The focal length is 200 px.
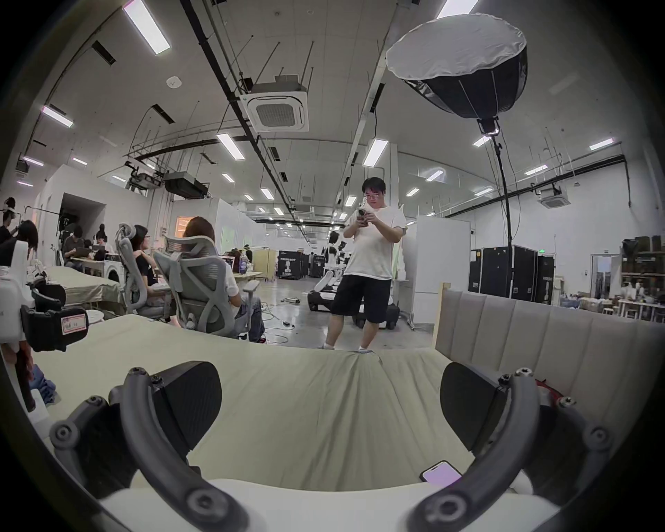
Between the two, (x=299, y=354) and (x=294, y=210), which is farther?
(x=294, y=210)

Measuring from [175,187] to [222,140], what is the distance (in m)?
3.44

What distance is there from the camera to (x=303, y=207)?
25.645ft

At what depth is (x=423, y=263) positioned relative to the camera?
9.106 ft

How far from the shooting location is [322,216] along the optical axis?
7.92m

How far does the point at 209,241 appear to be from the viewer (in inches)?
34.07

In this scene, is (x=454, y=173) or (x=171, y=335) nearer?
(x=171, y=335)

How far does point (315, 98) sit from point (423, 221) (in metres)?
3.96

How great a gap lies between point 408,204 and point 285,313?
20.319 ft

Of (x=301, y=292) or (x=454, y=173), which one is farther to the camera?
(x=454, y=173)

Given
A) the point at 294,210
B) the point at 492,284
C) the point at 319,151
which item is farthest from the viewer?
the point at 294,210

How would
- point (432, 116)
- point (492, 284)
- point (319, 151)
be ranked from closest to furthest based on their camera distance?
point (492, 284) < point (432, 116) < point (319, 151)

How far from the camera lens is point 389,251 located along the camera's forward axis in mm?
1626

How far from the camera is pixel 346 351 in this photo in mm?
927

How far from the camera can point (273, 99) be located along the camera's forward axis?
2.09 meters

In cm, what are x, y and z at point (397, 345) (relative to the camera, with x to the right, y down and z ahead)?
(76.8, 93.8, 212.7)

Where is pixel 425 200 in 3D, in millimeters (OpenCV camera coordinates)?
(3714, -2615, 7030)

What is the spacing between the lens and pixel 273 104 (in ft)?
7.23

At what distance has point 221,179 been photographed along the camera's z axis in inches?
251.74

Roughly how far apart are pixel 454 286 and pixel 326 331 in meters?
2.09

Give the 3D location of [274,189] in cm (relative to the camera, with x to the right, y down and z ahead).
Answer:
(-227.9, -300.8, 719.3)

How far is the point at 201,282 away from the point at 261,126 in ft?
10.37

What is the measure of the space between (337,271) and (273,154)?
5216mm
